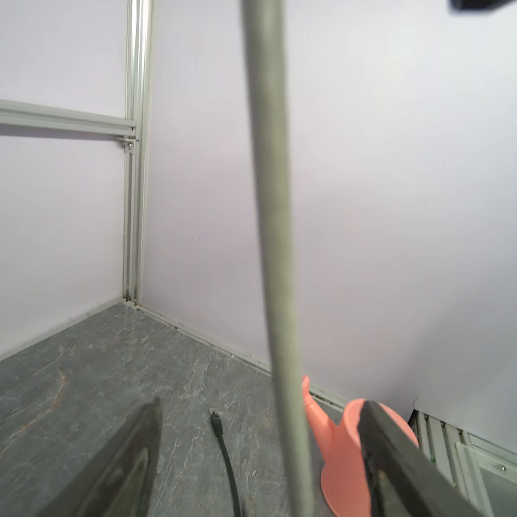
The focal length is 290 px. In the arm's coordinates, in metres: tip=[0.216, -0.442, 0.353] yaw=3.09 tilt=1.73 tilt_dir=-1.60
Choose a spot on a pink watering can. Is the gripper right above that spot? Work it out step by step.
Pink watering can: pixel (345, 489)
Going straight down, the gripper lands: below the picture
Gap right in the picture ≈ 0.163 m
Gap up in the picture ≈ 0.194 m
Picture right, in the arm's axes = (cos(yaw), sin(yaw)) = (cos(3.09), sin(3.09)) = (-0.999, 0.052)
Picture up, in the arm's axes = (-sin(yaw), cos(yaw)) = (-0.052, -0.999)
Move = gap right × picture right + gap up × picture up = 0.163 × (-0.999, 0.052) + 0.194 × (-0.052, -0.999) = (-0.173, -0.185) m
New position = tip + move = (0.216, -0.442) + (-0.173, -0.185) = (0.043, -0.627) m
Length of the move = √((-0.173)² + (-0.185)²) = 0.253 m
Lined up (within 0.02 m)? 0.253 ≥ 0.02, so no
